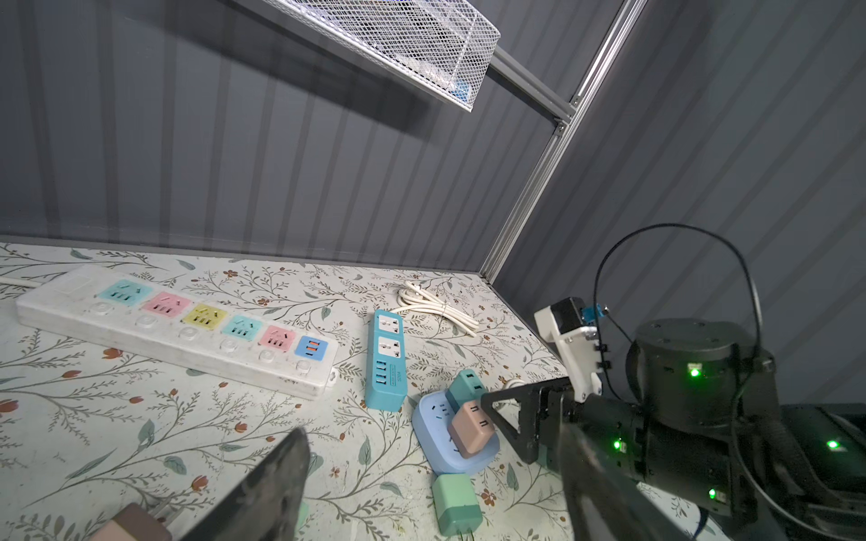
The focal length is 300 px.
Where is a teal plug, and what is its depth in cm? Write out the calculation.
Position in the image: (463, 387)
Endpoints: (446, 399), (480, 379)
Span in pixels = √((480 - 446)² + (399 - 379)²) = 39 px
True span ≈ 5.3 cm
Depth = focal length × true span / span in pixels = 300 × 5.3 / 39 = 40.8 cm
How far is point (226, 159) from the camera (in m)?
0.472
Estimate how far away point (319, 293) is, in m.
0.530
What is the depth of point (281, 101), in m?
0.466
